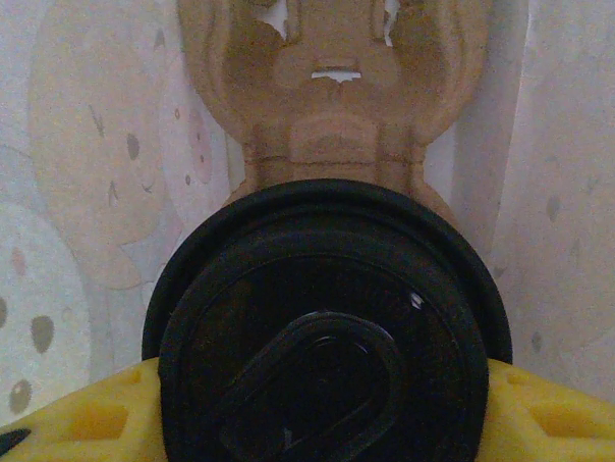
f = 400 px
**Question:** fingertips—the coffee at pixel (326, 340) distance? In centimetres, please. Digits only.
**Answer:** 2.3

